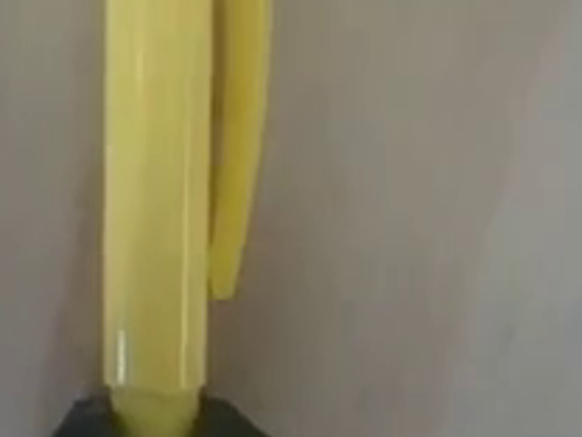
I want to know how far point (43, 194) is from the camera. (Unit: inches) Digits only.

3.8

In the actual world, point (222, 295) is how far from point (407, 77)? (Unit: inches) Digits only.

1.2

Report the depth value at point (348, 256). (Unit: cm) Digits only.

10.6

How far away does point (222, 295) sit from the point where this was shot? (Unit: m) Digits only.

0.102

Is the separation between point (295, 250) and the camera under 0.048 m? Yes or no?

No.

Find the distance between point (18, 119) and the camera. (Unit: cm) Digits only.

9.6

